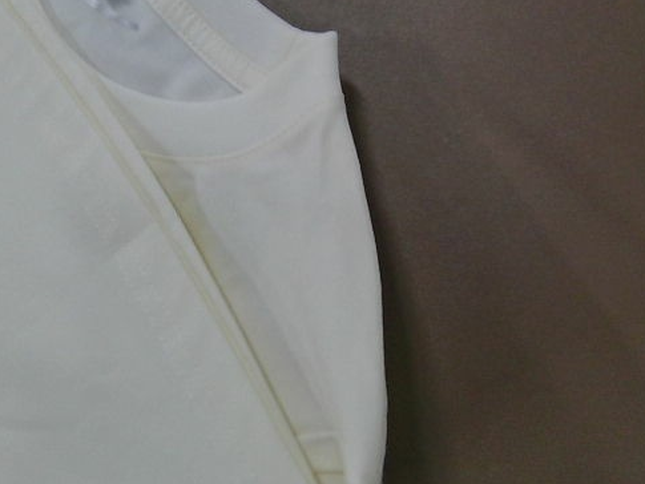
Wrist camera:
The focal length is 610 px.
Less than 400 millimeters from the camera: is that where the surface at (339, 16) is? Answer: Yes
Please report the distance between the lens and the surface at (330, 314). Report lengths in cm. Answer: 20.5 centimeters
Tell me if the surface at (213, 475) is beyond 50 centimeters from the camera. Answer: No
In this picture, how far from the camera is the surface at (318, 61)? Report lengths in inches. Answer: 8.5 inches
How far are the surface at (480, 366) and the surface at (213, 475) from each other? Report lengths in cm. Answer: 10.0 centimeters
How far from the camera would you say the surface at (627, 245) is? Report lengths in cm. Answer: 19.2 centimeters
